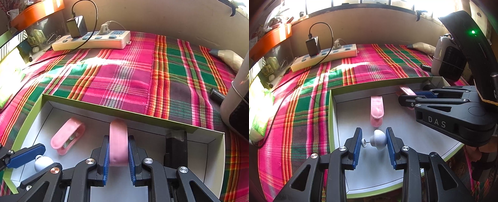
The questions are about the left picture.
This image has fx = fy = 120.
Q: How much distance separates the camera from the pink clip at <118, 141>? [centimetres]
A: approximately 10 cm
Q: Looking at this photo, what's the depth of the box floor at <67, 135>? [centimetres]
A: approximately 11 cm
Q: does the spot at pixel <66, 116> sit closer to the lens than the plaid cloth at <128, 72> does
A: yes
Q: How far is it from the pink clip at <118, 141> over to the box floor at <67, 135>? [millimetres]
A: approximately 57 mm
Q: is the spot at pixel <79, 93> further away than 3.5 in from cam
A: yes
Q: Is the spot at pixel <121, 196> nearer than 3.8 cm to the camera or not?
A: no
